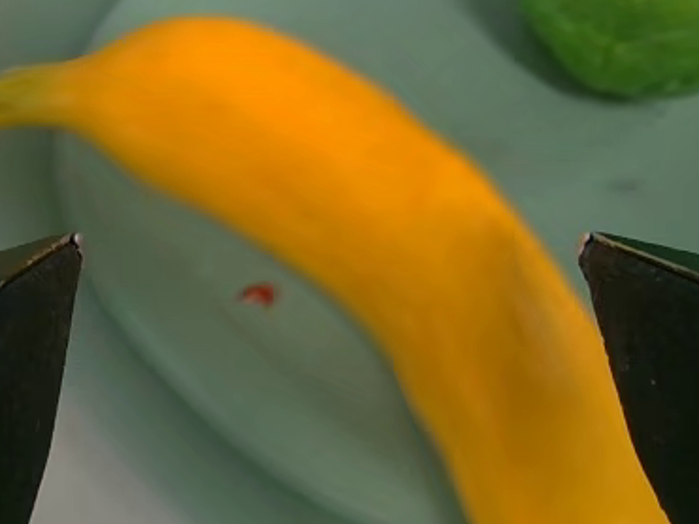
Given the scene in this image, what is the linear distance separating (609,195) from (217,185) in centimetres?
9.2

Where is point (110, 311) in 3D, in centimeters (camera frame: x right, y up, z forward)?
(-4.5, -0.9, 13.7)

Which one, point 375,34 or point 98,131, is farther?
point 375,34

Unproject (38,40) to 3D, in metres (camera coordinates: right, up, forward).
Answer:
(-0.067, 0.048, 0.152)

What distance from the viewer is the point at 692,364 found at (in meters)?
0.083

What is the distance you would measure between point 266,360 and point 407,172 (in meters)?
0.046

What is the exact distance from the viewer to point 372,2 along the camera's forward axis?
176 mm

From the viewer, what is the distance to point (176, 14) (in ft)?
0.533

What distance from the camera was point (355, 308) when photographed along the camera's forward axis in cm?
13.1

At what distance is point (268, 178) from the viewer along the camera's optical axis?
12.2 centimetres

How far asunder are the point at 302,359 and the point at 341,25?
7.9 cm

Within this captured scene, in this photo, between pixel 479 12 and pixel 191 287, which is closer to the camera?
pixel 191 287

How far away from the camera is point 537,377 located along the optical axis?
0.373 ft

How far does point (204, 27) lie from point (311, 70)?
2.0 centimetres

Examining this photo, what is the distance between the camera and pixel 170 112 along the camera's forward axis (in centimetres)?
12.2

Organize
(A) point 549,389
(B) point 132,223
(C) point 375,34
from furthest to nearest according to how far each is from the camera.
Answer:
1. (C) point 375,34
2. (B) point 132,223
3. (A) point 549,389

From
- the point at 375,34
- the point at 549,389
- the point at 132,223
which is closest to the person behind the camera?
the point at 549,389

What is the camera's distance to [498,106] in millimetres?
173

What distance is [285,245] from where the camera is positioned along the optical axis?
0.420 feet

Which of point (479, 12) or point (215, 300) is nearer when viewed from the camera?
point (215, 300)

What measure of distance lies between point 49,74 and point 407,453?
0.308 ft

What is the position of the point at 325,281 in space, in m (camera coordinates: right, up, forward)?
(-0.005, -0.003, 0.131)

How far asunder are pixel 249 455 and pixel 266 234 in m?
0.040
